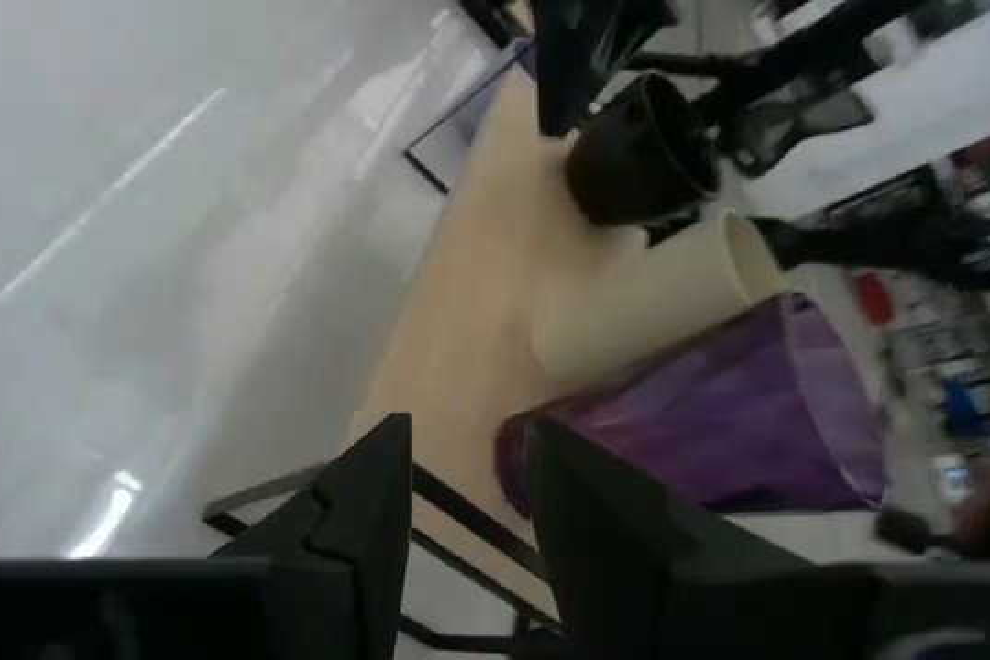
(1) Which is closer to the gripper's jaws: the beige cup seen at x=662, y=296, or the black mug seen at x=662, y=176?
Solution: beige cup
